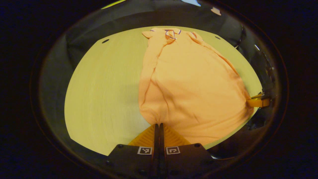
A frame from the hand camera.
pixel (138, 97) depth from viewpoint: 16 cm
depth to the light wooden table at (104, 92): 17 cm
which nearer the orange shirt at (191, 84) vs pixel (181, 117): Pixel (181, 117)
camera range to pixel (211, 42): 30 cm
